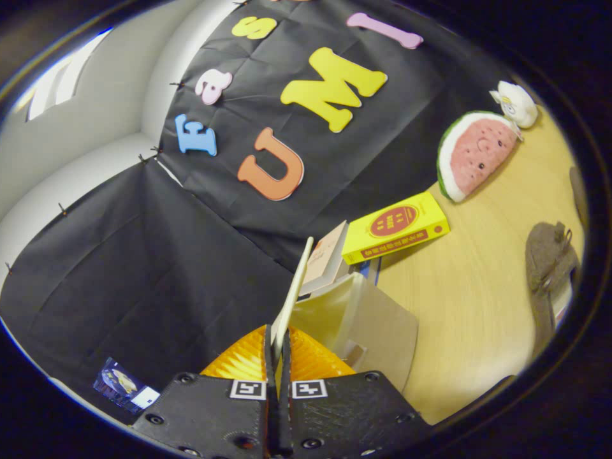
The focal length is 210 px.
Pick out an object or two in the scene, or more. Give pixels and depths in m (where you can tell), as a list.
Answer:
- storage box (372, 325): 0.196 m
- grey-brown shoe (551, 261)
- yellow book (396, 227): 0.453 m
- wooden table (475, 287)
- watermelon-slice plush (473, 154)
- pale book (322, 258)

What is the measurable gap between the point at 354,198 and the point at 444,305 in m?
0.625

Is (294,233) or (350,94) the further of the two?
(294,233)

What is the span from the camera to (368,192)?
77.3 cm

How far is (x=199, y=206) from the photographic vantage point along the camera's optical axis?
109.2cm

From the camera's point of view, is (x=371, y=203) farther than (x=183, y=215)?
No

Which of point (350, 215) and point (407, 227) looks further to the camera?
point (350, 215)

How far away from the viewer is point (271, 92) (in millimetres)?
662

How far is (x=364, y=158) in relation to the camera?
704 mm

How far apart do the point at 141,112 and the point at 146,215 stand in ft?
4.085

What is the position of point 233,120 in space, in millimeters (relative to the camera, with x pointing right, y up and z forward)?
(-330, 604, 803)

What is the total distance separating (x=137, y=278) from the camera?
74.4 cm

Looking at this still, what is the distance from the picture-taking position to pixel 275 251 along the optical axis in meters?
1.083

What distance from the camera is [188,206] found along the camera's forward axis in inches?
41.95

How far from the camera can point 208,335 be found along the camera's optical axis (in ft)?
2.519

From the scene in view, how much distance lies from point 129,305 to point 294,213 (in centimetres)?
100.3

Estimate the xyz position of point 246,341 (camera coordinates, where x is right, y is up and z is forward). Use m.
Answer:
(-0.034, -0.078, 0.102)

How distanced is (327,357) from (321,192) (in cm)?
80.4
